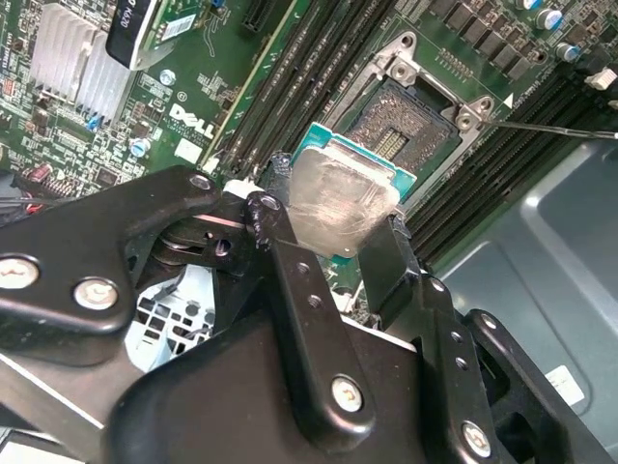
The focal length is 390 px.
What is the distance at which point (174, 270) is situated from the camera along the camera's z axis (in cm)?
9.9

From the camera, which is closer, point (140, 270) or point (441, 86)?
point (140, 270)

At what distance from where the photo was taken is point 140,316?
0.941ft

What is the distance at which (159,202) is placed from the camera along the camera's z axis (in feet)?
0.290

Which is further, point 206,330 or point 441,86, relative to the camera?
point 206,330

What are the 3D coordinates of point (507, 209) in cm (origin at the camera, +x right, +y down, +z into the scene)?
(12.8, -1.3, 24.3)

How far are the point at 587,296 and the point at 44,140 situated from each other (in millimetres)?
301

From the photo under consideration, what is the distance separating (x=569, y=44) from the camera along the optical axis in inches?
7.35

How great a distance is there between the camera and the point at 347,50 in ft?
0.626

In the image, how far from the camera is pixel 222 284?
10.7 centimetres

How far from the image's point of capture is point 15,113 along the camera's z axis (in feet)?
0.699

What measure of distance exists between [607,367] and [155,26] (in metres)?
0.216

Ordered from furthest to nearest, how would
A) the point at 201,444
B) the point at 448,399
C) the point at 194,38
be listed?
1. the point at 194,38
2. the point at 448,399
3. the point at 201,444

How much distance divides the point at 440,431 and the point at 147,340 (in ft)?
0.843

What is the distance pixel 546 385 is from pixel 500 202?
0.531ft

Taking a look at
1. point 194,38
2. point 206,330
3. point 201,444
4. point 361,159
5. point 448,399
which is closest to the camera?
point 201,444

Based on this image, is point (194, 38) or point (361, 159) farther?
point (194, 38)

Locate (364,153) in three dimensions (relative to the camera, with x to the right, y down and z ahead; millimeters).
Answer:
(21, -28, 140)

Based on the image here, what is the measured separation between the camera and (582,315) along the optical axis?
175mm

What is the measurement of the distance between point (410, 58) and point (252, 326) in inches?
6.65

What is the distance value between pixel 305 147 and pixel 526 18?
0.136 m

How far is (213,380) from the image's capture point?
0.060m

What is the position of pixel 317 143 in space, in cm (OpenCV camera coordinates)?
(0.4, -3.0, 13.5)
